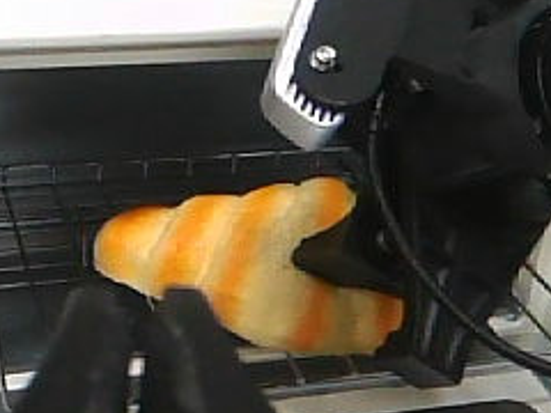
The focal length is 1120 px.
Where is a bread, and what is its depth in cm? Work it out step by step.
Pixel: (223, 244)
Endpoints: (235, 195), (258, 342)
Apparent span = sqrt((258 - 235)**2 + (342 - 195)**2) = 149 px
Real span ~ 6.0 cm
Distance from the camera = focal length * real span / apparent span = 1120 * 6.0 / 149 = 45.1 cm
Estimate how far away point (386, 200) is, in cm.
33.6
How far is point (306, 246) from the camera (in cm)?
41.8
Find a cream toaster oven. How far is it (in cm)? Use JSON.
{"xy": [76, 35], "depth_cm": 38.8}
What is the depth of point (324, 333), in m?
0.425
